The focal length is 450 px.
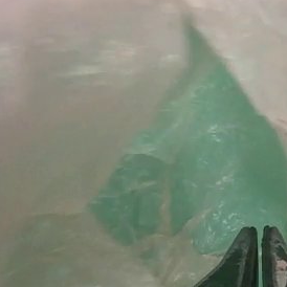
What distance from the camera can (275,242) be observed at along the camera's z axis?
0.394ft

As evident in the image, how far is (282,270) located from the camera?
0.321 ft

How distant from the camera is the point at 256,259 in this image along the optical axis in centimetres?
11.3

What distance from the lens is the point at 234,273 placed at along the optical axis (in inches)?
3.94

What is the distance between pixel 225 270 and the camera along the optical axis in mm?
102

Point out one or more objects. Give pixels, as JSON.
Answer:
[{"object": "bag", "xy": [23, 137]}]

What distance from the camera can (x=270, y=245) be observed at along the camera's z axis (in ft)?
0.386
